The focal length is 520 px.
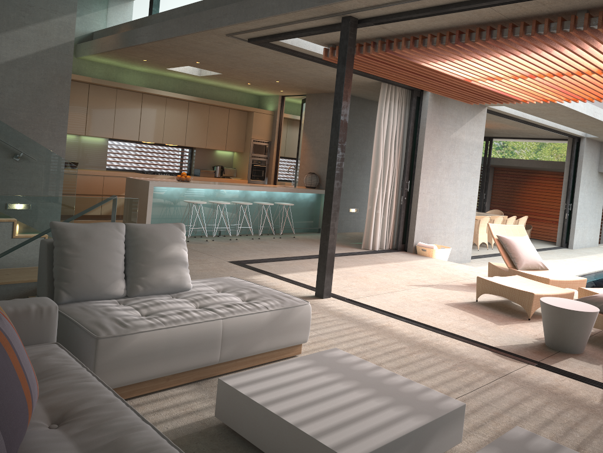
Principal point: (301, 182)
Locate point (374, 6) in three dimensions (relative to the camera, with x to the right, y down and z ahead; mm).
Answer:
(695, -1685, 4974)

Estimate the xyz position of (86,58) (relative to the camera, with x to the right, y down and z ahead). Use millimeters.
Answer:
(-3950, -2290, 9576)

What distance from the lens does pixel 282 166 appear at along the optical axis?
539 inches

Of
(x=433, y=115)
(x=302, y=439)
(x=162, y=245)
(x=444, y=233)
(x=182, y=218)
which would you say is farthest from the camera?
(x=444, y=233)

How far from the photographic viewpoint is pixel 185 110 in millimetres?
10934

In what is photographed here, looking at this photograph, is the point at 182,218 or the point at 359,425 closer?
the point at 359,425

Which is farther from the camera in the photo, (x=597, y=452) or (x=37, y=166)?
(x=37, y=166)

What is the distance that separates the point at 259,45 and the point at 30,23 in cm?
295

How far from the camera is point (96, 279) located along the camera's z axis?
3.28 m

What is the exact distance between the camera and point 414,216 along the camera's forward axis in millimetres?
9393

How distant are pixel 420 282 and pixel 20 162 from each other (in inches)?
197

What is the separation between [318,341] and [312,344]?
109 mm

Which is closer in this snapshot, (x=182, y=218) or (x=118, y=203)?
(x=118, y=203)

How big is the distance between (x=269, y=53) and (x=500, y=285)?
4.44 m

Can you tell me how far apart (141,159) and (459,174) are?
653cm

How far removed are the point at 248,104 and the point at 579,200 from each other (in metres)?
10.0

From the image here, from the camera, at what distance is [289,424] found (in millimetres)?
2279

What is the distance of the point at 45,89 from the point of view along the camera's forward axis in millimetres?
6887

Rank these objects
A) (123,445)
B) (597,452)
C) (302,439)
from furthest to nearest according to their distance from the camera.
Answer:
(597,452)
(302,439)
(123,445)

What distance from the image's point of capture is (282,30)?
20.5ft

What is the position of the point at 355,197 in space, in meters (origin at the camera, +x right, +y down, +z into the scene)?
(1.20, 0.33, 11.50)

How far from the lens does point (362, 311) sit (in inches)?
201

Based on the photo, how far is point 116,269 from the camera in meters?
3.39
